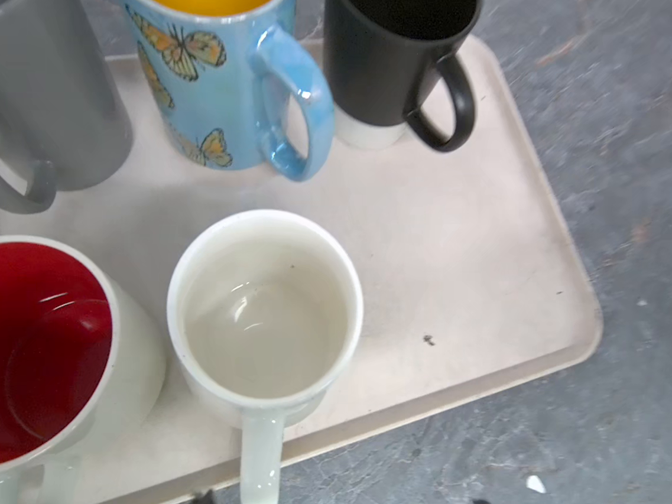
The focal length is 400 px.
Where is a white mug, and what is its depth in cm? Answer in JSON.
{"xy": [265, 320], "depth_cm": 24.8}
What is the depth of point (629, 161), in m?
0.348
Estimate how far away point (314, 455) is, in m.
0.222
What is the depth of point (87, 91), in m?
0.202
